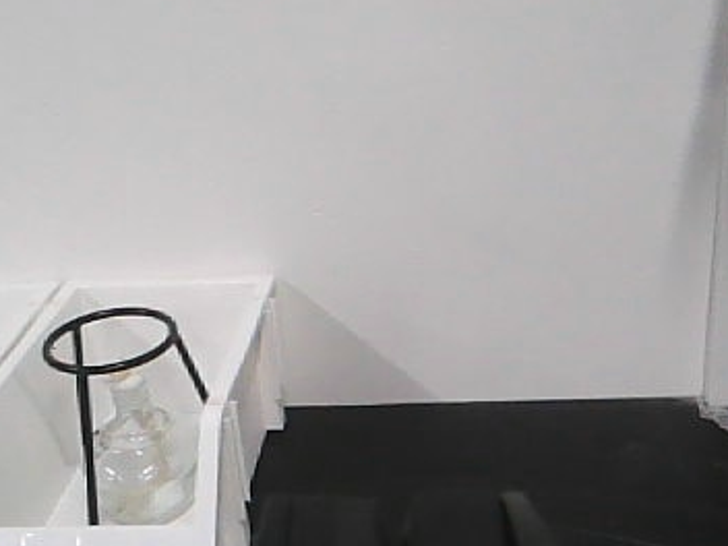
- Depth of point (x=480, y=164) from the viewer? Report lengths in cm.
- It's about 69.1 cm away.
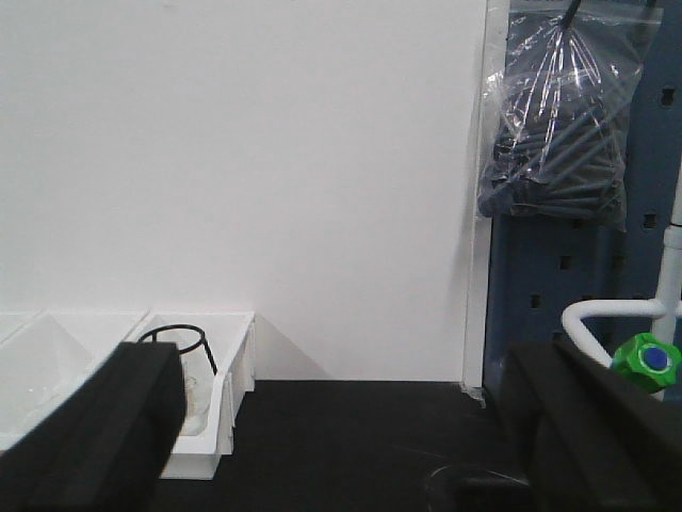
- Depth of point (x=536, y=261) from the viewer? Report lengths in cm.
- It's about 70.5 cm away.
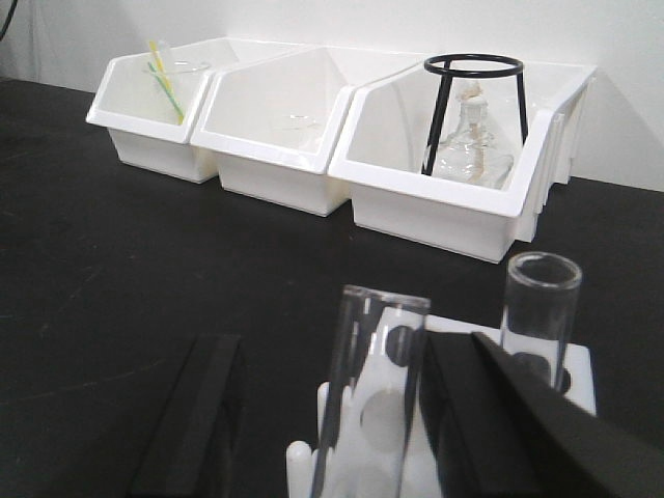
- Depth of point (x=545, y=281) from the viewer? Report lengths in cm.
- It's about 13.2 cm away.
